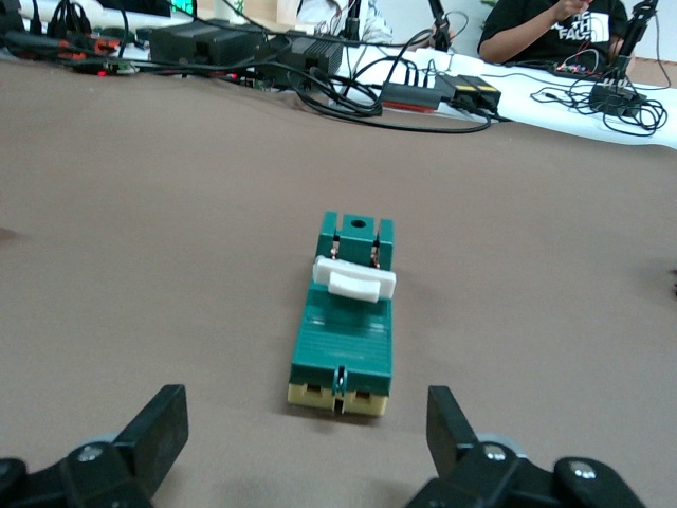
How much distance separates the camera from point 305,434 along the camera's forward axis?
0.574ft

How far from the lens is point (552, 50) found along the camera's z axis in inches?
48.83

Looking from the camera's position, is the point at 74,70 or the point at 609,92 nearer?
the point at 74,70

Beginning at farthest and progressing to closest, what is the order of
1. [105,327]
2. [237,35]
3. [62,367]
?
[237,35], [105,327], [62,367]

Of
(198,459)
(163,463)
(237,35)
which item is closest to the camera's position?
(163,463)

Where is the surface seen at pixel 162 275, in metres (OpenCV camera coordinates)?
(-0.110, 0.010, 0.250)

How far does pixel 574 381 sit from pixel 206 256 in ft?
0.752

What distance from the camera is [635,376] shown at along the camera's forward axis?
22.3cm

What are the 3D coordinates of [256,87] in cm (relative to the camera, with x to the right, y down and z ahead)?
(-13.0, -26.2, 62.5)

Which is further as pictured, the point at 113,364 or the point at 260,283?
the point at 260,283

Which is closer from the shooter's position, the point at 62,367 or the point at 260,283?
the point at 62,367

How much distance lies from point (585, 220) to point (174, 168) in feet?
1.251

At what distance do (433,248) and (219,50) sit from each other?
54.0 cm

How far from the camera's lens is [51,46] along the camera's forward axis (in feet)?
2.063

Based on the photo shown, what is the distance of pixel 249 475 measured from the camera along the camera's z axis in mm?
159

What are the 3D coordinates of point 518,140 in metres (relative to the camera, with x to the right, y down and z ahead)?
(0.242, -0.161, 0.557)

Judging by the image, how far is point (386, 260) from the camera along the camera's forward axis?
220mm

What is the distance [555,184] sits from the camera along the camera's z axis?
441 mm

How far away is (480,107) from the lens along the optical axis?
69.6 cm

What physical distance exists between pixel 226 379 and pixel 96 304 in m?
0.092

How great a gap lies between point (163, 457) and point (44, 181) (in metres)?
0.298

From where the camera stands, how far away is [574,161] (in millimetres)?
511

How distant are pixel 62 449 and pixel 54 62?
679mm
